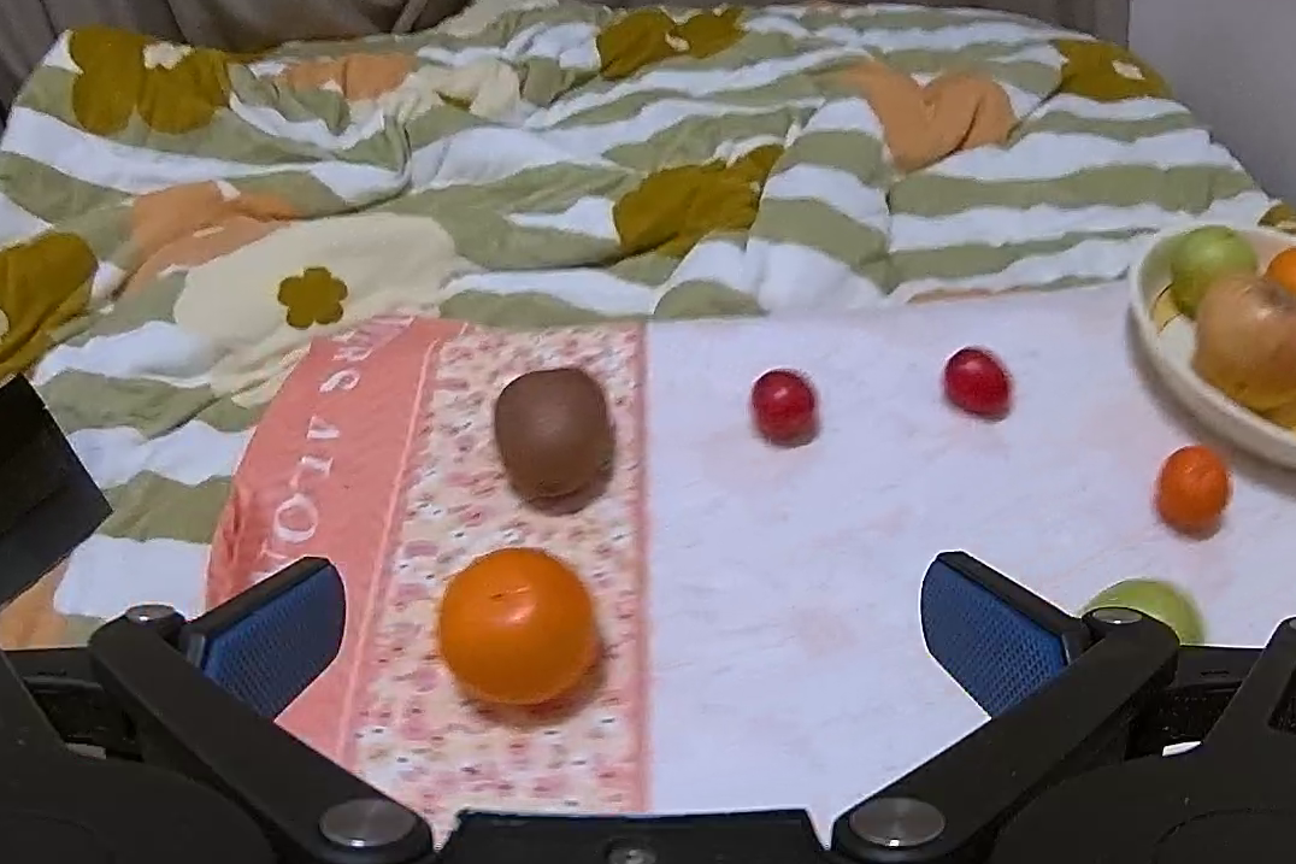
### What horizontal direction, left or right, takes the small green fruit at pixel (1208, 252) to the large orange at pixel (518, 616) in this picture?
left

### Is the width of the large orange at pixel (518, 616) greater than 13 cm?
No

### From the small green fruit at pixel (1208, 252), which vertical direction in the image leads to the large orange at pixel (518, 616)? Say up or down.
down

